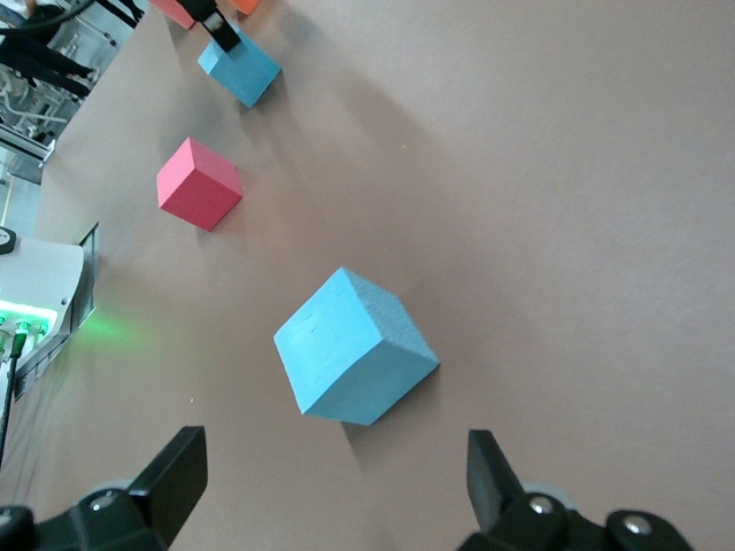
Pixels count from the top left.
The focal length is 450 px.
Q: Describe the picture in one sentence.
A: A gripper's two dark fingers reach over a brownish tabletop with blue, pink and orange blocks on it, and a white device glowing green sits at the left.
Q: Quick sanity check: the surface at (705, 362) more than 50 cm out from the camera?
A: No
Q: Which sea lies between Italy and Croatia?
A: The Adriatic Sea
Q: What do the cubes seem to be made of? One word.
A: Foam
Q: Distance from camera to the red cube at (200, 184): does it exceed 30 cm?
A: Yes
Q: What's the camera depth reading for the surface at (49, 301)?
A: 60.7 cm
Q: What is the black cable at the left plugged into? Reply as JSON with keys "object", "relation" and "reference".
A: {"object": "black cable", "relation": "plugged into", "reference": "white device with green light"}
